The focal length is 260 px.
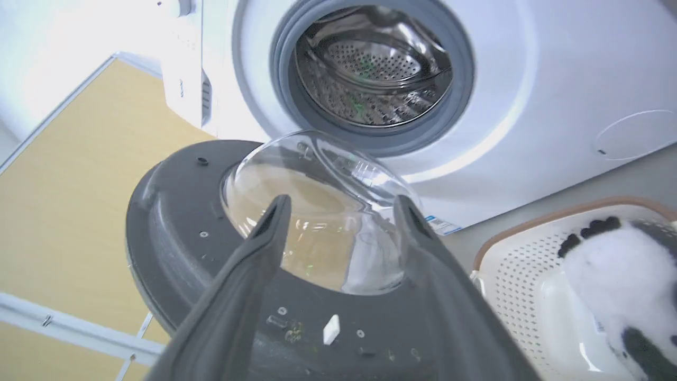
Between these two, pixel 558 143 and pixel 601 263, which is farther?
pixel 558 143

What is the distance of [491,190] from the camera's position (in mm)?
589

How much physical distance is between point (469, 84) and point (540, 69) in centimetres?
9.2

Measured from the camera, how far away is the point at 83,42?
1176mm

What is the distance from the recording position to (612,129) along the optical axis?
1.305 feet

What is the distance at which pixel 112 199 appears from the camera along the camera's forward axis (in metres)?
1.05

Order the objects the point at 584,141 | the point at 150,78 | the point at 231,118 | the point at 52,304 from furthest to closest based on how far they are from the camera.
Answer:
the point at 150,78, the point at 52,304, the point at 231,118, the point at 584,141

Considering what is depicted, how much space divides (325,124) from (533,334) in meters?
0.58

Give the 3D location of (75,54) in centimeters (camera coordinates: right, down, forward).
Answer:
(-130.2, -65.9, 123.5)

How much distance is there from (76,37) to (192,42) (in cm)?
129.5

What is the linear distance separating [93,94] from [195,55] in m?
1.14

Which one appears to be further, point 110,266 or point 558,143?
point 110,266

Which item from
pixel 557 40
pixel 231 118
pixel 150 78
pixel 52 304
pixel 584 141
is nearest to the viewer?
pixel 557 40

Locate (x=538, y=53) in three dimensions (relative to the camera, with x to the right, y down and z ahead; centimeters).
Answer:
(26.7, -17.6, 33.2)

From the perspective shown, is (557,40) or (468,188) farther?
(468,188)

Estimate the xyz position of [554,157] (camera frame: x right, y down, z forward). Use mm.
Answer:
(407, -54, 473)

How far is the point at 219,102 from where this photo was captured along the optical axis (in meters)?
0.54

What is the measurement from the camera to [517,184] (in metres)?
0.56

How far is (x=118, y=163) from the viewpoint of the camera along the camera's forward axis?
110.0 cm

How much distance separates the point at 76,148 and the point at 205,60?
3.518 feet

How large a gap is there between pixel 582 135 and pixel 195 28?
2.185 ft

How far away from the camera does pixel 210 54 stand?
17.71 inches

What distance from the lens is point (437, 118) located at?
0.48m
